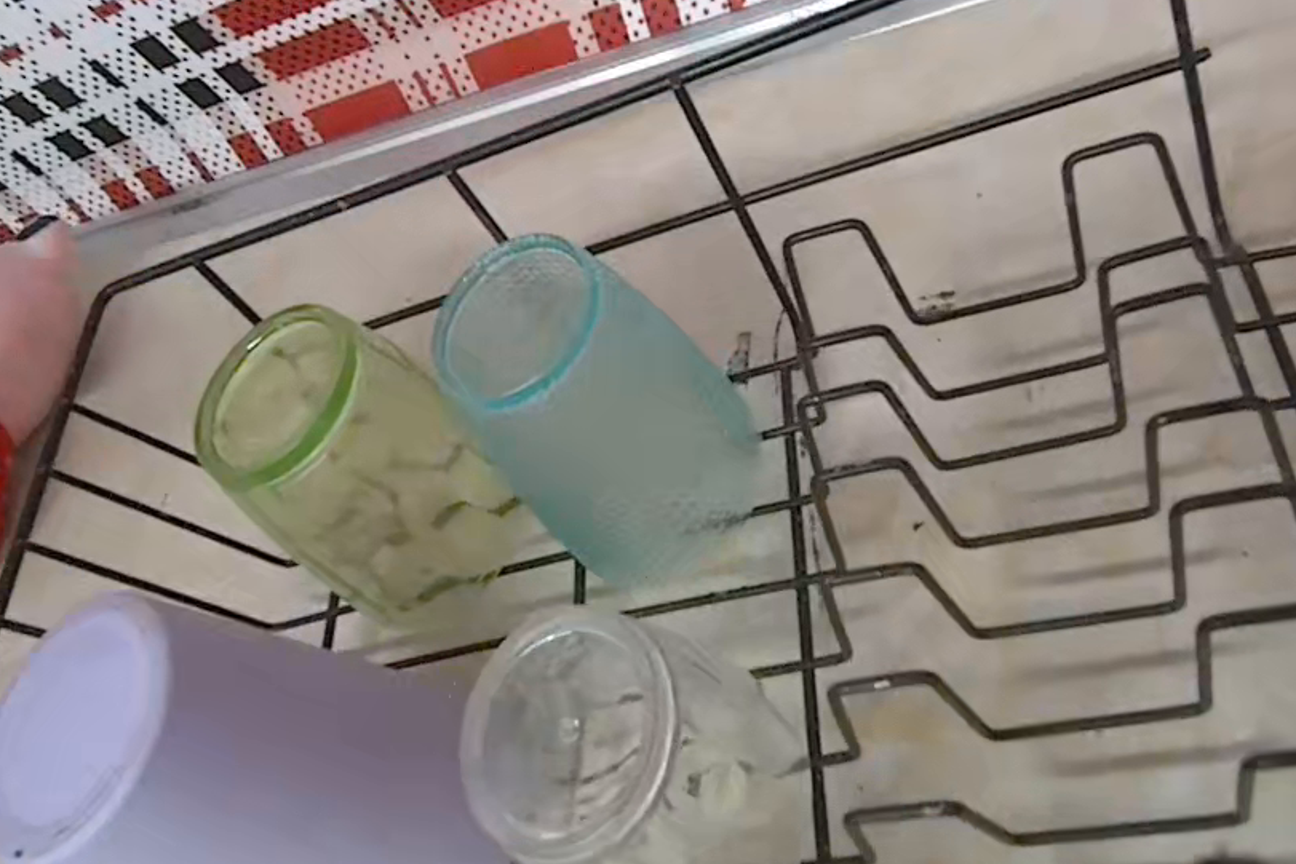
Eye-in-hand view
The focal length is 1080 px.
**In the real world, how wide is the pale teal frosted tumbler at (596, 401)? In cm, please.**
The pale teal frosted tumbler at (596, 401) has a width of 6.3 cm.

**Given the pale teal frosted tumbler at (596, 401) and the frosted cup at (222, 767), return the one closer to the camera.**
Weighing the pale teal frosted tumbler at (596, 401) against the frosted cup at (222, 767) for camera distance, the nearer is the frosted cup.

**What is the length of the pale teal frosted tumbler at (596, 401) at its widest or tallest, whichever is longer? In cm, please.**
A ruler laid along the pale teal frosted tumbler at (596, 401) would read about 10.7 cm.

